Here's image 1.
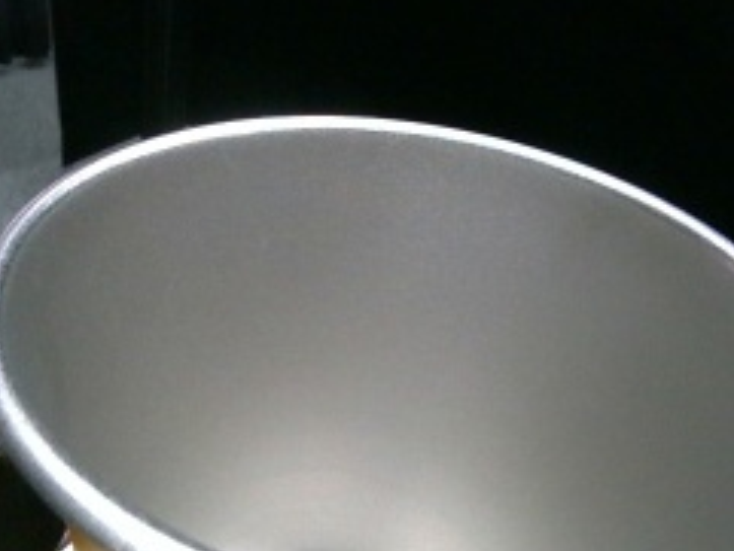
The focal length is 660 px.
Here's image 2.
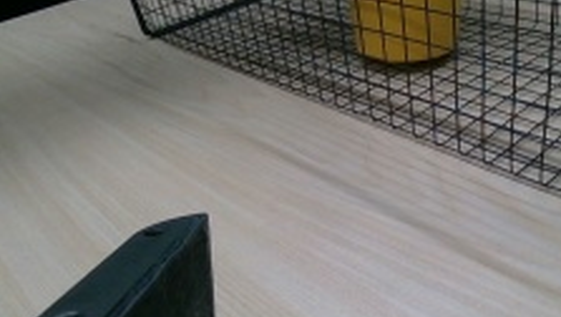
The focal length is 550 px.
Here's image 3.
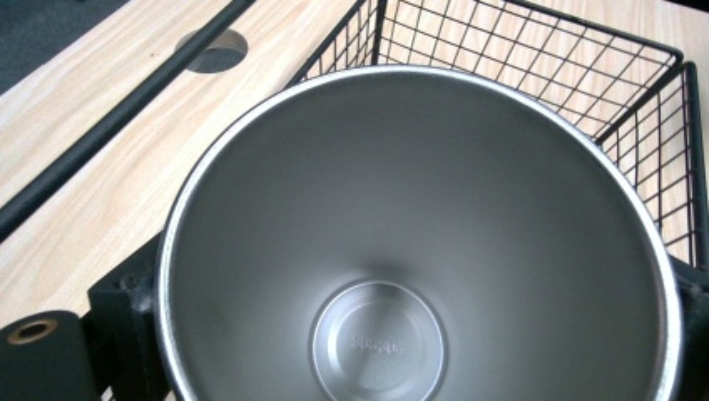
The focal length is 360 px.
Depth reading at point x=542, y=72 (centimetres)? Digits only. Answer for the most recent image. 27.0
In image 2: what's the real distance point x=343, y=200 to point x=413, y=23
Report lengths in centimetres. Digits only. 12.3
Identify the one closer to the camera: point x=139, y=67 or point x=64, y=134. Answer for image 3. point x=64, y=134
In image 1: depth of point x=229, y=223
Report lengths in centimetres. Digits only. 8.9
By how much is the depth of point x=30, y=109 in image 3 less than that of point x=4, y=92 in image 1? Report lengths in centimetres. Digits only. 187.1
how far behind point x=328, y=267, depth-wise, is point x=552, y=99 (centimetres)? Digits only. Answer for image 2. 6.2
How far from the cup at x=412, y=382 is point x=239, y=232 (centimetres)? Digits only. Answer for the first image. 3.8
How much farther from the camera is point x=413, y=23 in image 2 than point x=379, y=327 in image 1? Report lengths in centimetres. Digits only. 18.8
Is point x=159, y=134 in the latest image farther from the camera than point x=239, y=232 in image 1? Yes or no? Yes
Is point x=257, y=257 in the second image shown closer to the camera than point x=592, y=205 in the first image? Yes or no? No
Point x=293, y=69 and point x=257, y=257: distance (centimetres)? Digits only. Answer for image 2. 16.8
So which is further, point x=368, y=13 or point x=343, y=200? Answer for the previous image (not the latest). point x=368, y=13
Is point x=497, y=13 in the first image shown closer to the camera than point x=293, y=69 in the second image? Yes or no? No
